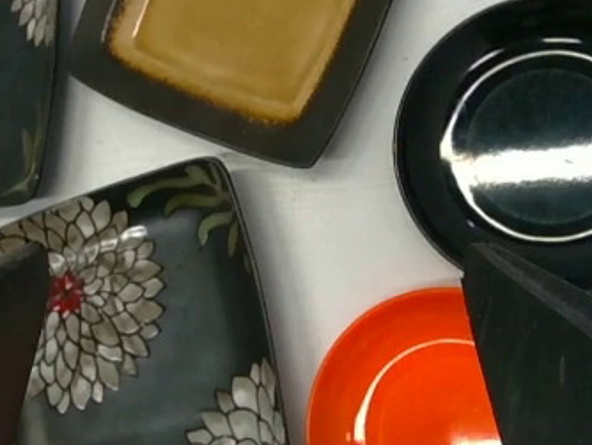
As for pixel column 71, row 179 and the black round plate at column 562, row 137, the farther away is pixel column 71, row 179.
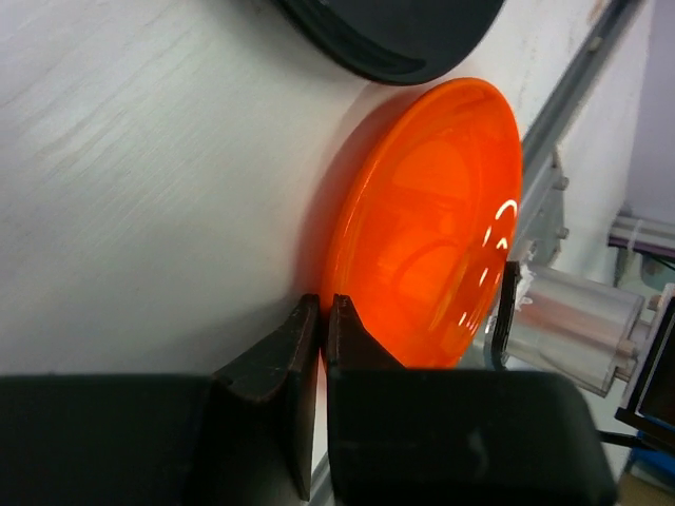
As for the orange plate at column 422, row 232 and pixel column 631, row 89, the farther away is pixel column 631, row 89.
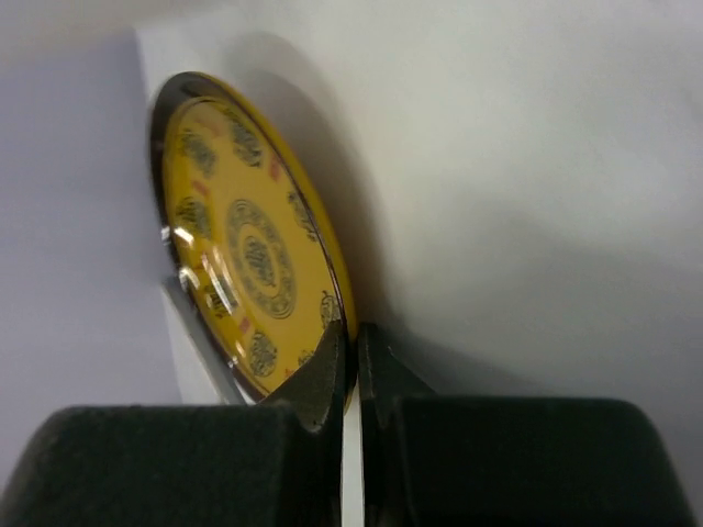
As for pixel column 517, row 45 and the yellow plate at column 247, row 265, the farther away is the yellow plate at column 247, row 265.
